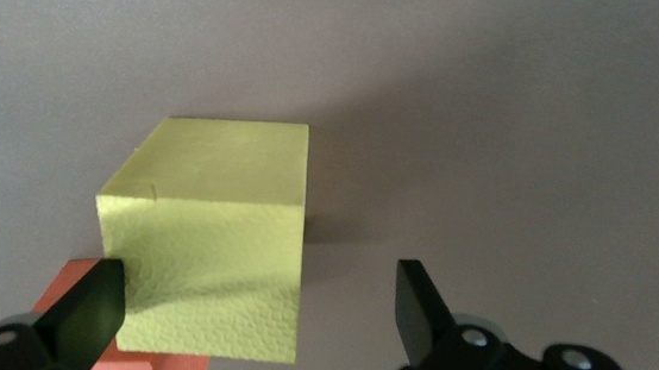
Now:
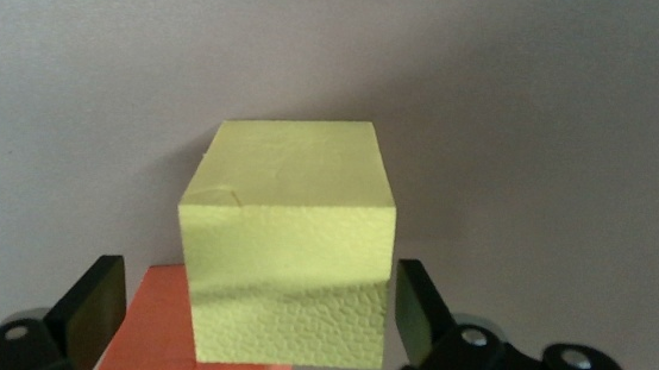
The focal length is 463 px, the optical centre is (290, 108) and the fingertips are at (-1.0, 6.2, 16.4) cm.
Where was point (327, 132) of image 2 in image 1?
[262, 132]
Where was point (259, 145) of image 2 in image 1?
[192, 142]
